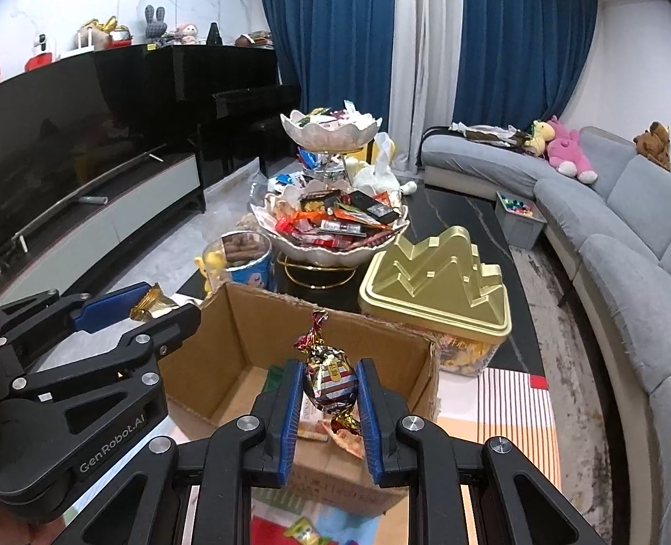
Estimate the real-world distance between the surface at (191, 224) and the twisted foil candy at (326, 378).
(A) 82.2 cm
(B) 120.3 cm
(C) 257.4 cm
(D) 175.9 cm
D
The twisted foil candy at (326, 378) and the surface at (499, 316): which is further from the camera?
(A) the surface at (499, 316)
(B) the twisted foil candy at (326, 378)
A
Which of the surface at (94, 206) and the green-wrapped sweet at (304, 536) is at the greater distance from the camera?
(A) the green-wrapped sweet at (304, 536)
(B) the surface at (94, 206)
B
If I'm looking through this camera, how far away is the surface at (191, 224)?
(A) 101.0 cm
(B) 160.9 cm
B
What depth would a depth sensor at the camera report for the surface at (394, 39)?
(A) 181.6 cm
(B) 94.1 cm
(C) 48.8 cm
A
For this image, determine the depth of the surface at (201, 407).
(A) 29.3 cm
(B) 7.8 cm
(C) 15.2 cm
A
